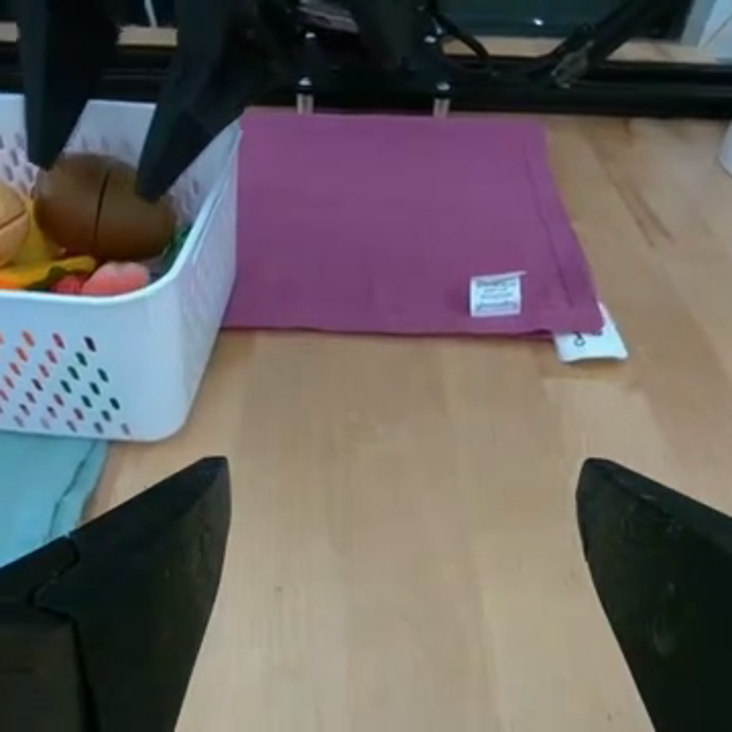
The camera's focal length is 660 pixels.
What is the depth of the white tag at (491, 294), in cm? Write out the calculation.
True span ≈ 2.5 cm
Edges: (470, 294), (521, 294)
Apparent span = 521 - 470 = 51 px
Depth = focal length · true span / apparent span = 660 · 2.5 / 51 = 32.4 cm
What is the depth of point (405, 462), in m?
0.275
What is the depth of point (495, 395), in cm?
30.5
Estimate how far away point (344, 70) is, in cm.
50.7
